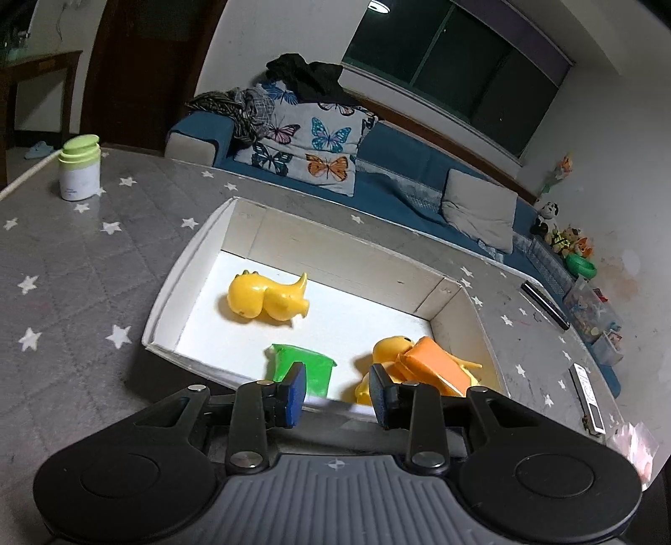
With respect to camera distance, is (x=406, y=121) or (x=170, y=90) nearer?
(x=170, y=90)

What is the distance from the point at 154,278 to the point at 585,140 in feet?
10.21

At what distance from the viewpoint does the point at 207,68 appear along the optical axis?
1387 millimetres

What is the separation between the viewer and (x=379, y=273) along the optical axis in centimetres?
34.9

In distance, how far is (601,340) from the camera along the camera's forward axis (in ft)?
4.67

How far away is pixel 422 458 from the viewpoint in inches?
2.39

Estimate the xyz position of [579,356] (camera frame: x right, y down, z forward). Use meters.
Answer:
(0.553, 0.140, 0.549)

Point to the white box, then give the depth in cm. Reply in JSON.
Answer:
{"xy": [188, 268], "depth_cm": 20.3}

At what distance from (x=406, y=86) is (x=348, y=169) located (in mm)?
1338

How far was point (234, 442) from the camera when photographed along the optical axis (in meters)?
0.07

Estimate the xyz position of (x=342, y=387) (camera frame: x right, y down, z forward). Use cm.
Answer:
(0.3, 8.1, 26.5)

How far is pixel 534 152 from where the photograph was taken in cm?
240.7

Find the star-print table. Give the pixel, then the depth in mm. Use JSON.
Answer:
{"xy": [75, 268], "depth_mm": 228}

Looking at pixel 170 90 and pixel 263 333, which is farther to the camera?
pixel 170 90

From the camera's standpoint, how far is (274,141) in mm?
1359

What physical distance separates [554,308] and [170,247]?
79.7 cm

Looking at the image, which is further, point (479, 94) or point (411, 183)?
point (479, 94)

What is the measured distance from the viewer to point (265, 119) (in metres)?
1.27

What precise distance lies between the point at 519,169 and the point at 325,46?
2223 millimetres
